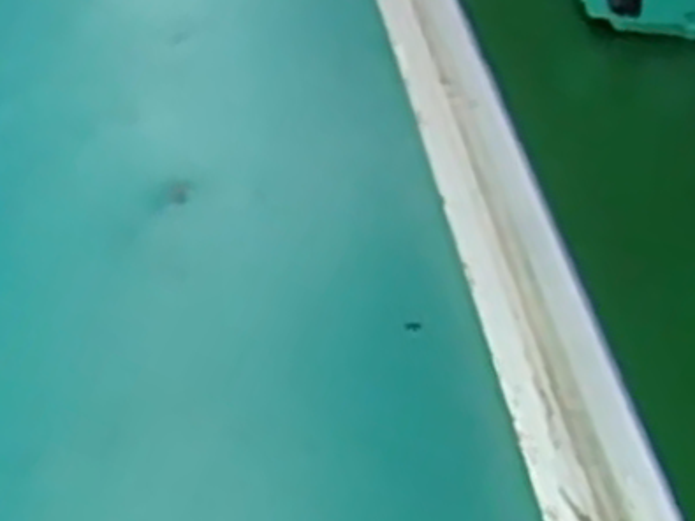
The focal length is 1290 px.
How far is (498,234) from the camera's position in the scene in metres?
0.457

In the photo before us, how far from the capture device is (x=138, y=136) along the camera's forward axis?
1.686 feet

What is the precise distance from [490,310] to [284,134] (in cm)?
13.1

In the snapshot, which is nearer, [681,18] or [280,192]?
[280,192]

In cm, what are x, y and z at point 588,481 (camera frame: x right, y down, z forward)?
(6.8, 6.2, 36.1)

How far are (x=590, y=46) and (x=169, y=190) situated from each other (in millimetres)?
214

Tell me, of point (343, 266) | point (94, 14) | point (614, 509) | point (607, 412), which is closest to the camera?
point (614, 509)

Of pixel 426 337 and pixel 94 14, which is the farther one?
pixel 94 14

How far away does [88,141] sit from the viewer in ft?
1.709

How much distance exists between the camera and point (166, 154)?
19.71 inches

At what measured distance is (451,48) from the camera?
1.829 feet

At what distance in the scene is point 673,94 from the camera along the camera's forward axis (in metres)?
0.566

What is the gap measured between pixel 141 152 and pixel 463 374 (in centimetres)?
17.4

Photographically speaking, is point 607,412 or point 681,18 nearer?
point 607,412

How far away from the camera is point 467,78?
1.755 feet

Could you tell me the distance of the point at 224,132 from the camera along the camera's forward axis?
511 mm

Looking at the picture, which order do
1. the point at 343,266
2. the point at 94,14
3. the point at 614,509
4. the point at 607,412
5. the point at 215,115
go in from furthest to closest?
1. the point at 94,14
2. the point at 215,115
3. the point at 343,266
4. the point at 607,412
5. the point at 614,509

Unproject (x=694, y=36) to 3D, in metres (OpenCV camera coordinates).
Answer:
(0.154, -0.100, 0.572)

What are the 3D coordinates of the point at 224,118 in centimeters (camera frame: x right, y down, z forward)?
(-5.0, -5.7, 51.8)

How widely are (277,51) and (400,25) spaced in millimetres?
58

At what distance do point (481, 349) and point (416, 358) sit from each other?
0.068ft

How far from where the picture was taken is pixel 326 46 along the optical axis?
0.571 metres

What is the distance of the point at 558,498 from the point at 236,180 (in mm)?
191
